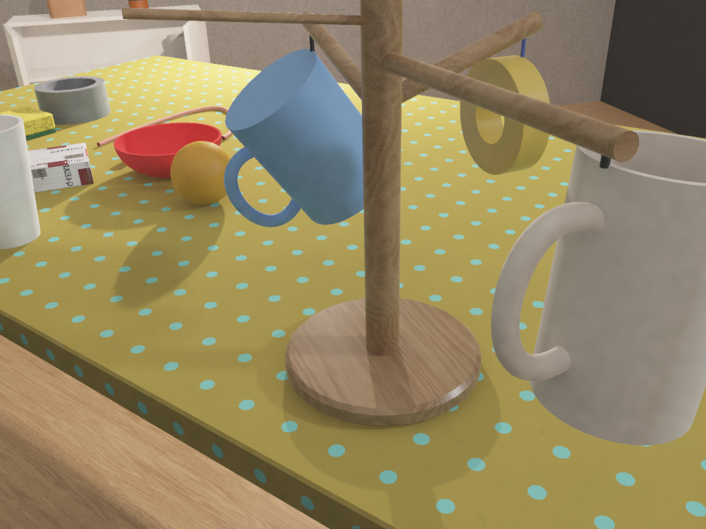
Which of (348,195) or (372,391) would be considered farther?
(348,195)

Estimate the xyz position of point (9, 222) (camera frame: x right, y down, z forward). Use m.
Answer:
(-0.321, -0.040, 0.627)

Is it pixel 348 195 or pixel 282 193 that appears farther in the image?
pixel 282 193

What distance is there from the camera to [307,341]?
0.469 meters

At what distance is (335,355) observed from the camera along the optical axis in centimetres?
45.4

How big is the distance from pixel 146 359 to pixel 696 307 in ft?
1.208

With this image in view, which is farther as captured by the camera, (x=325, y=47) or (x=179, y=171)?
(x=179, y=171)

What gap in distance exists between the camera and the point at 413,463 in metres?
0.384

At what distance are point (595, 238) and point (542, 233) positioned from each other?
0.086 ft

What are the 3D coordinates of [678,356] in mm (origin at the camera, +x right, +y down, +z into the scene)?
(114, 32, 236)

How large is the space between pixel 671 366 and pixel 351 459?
8.03 inches

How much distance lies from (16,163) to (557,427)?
20.20 inches

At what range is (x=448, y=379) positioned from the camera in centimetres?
42.9

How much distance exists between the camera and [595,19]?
397.3 cm

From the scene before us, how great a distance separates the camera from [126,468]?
1578 mm

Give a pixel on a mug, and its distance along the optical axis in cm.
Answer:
(617, 294), 23.2 cm

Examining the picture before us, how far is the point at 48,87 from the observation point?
3.367 feet

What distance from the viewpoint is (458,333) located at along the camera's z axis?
0.474 m
